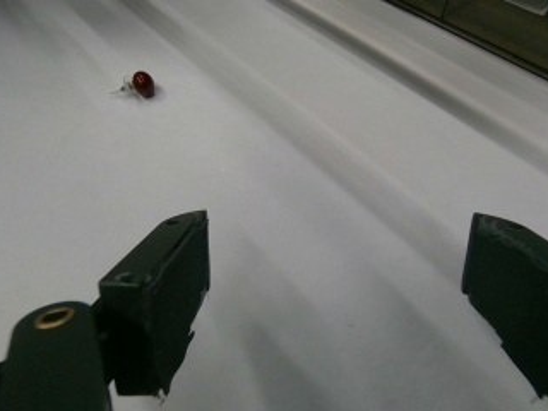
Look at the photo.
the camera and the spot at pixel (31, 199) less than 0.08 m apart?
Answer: no
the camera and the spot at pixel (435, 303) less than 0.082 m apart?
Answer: no
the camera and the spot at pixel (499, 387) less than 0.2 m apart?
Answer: yes
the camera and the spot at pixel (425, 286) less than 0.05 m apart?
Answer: no
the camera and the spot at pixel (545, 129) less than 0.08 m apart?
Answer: no
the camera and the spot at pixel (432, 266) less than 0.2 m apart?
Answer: yes
